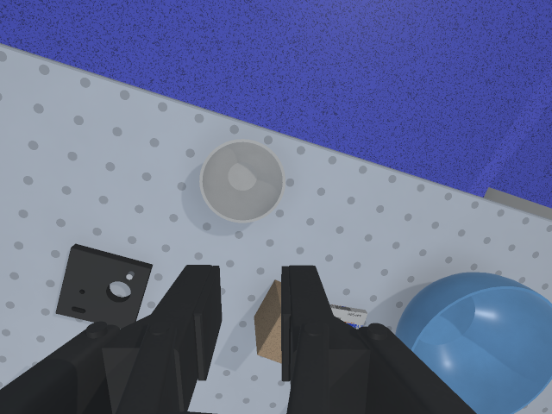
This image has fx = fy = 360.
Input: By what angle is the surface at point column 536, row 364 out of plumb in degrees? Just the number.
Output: 5
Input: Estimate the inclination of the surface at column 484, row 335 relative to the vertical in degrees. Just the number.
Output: 50
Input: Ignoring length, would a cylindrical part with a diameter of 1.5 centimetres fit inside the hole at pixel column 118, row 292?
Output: yep
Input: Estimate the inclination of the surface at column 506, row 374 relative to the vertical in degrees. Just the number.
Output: 17
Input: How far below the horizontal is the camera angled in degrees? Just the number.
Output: 72
